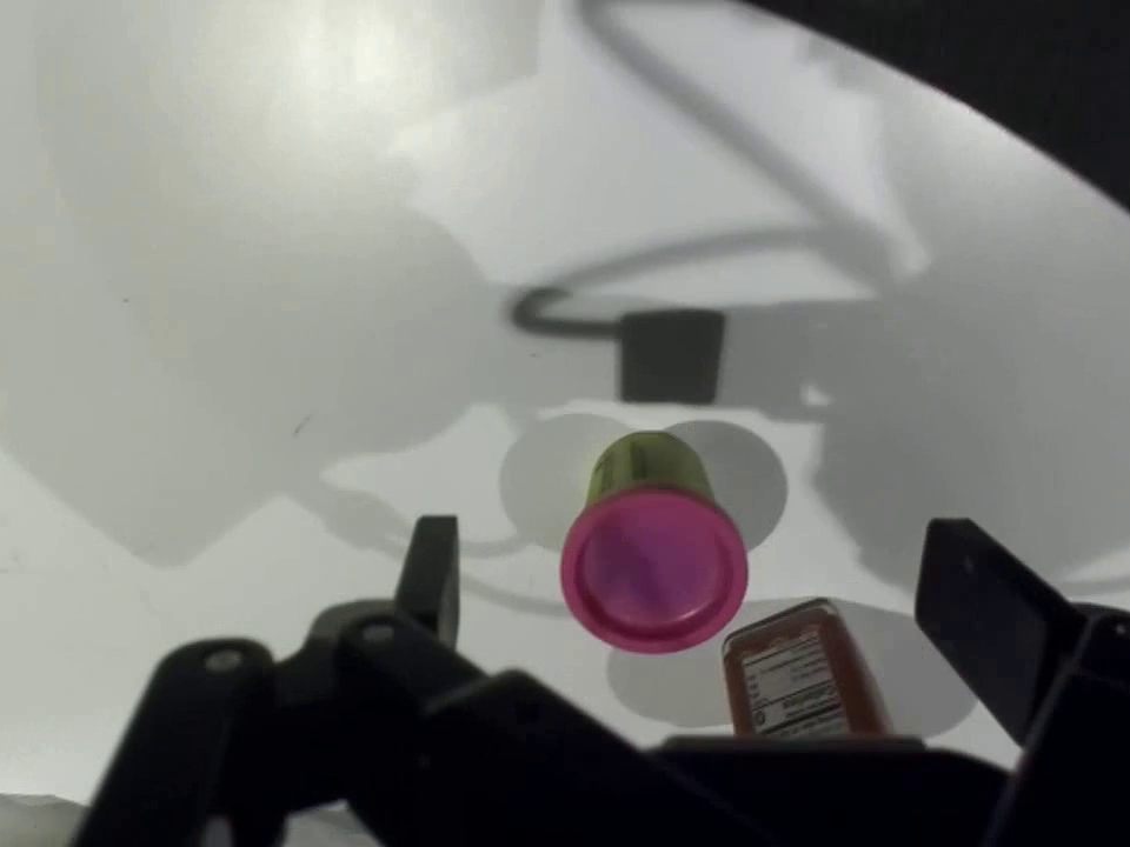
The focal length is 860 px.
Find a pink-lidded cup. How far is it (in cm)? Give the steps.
Pixel: (655, 569)
Edge pixels: (596, 464), (696, 646)
Size in pixels = sqrt((696 - 596)^2 + (646 - 464)^2) = 208 px
Real size ≈ 6.0 cm
Distance from the camera = focal length * real size / size in pixels = 860 * 6.0 / 208 = 24.8 cm
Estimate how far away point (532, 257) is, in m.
0.256
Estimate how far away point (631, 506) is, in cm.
22.9
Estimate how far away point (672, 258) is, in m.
0.252
